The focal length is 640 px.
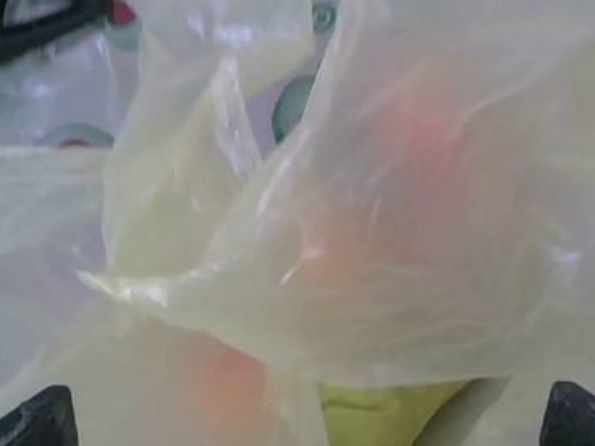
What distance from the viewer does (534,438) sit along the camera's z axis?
0.265 m

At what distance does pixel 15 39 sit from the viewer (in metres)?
0.271

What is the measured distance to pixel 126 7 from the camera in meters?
0.275

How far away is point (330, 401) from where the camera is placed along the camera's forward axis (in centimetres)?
25.9

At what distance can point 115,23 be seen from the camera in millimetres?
277

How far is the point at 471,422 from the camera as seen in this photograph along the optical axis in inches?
11.13

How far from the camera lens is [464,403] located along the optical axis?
28.8 centimetres

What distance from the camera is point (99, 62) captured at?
278mm
